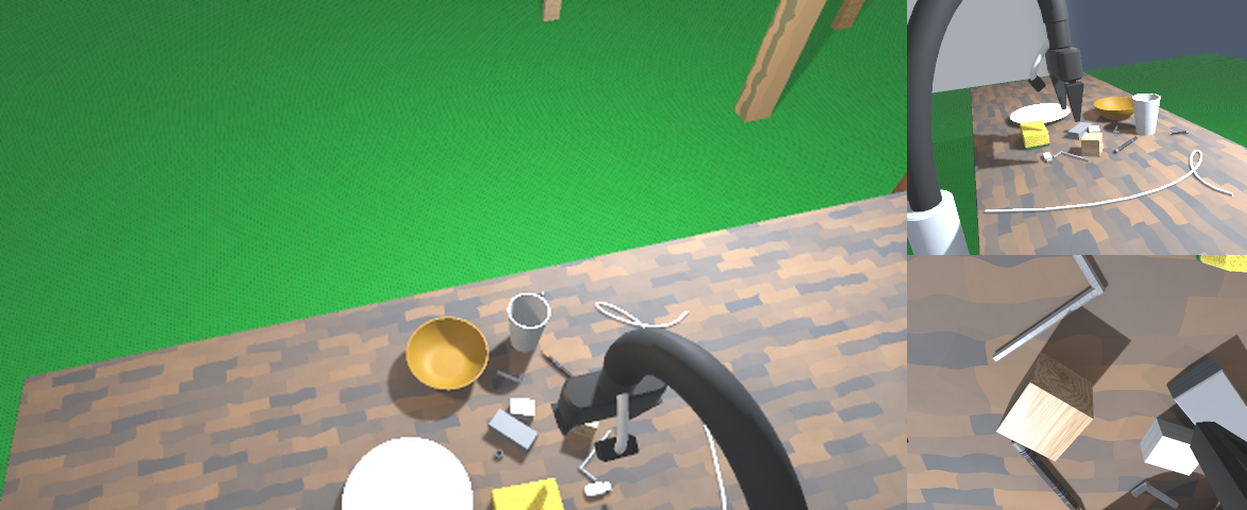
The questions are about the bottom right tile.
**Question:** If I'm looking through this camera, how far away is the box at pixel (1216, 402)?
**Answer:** Looks like 177 mm.

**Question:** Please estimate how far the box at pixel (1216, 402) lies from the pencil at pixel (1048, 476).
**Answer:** Somewhere around 147 mm.

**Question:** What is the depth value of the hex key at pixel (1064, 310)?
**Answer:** Roughly 167 mm from the viewpoint.

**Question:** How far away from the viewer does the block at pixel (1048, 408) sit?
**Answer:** Close to 157 mm.

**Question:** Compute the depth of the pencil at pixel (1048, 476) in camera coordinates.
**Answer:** Looks like 235 mm.

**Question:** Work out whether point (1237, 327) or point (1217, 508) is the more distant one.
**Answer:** Point (1217, 508).

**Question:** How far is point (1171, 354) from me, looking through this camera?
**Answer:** 184 mm.

